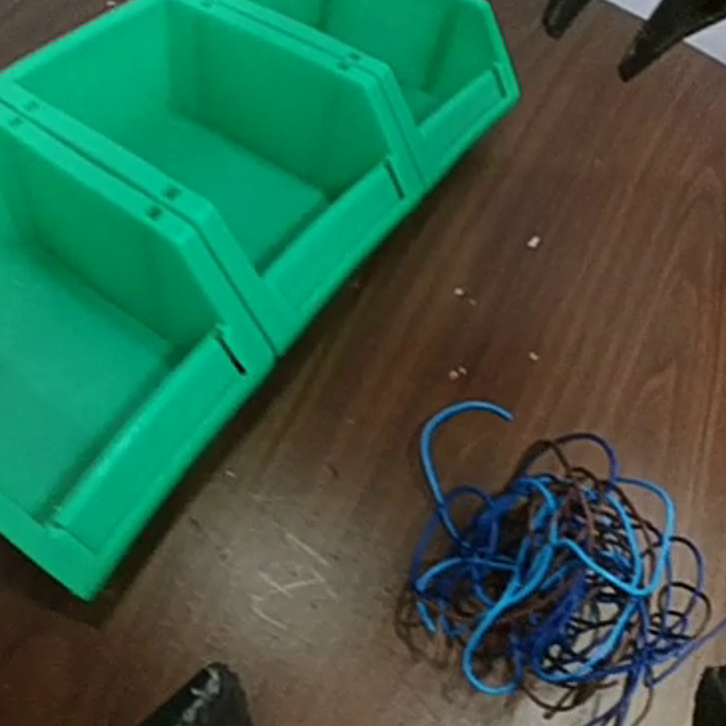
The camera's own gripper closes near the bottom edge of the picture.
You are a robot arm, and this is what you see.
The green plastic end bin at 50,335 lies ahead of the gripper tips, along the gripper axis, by 18.0 centimetres.
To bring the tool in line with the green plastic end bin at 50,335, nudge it left.
